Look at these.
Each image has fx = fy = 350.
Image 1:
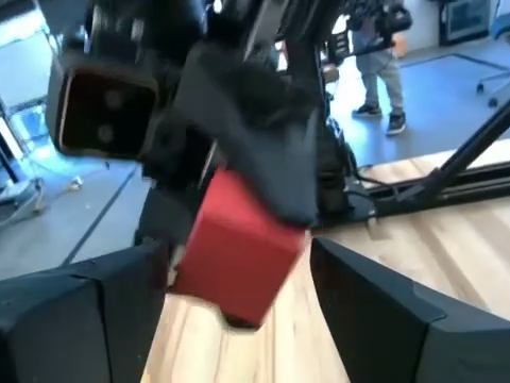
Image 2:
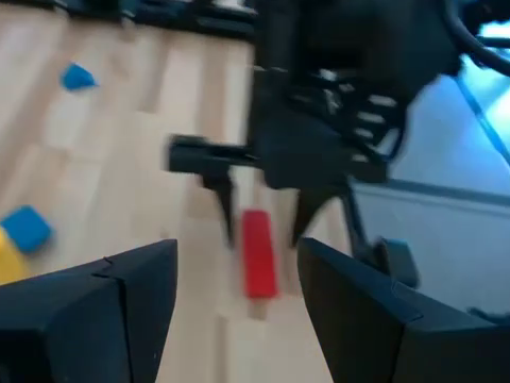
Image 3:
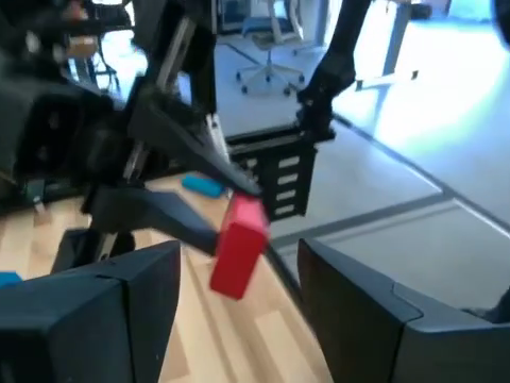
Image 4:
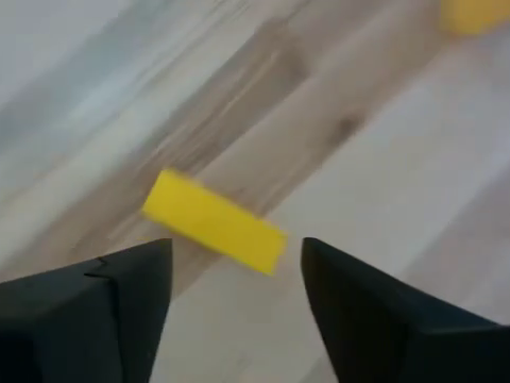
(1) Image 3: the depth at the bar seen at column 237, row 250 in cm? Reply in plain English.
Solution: The estimated depth of the bar seen at column 237, row 250 from the camera is 12.6 centimeters.
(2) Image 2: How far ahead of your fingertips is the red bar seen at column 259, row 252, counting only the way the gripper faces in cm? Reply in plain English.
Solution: Along the tool axis, the red bar seen at column 259, row 252 sits beyond the tool tip by 21.0 centimeters.
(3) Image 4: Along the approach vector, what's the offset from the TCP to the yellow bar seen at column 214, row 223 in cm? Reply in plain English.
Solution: Depth-wise, along the approach, the yellow bar seen at column 214, row 223 lies in front of the fingers by 6.1 centimeters.
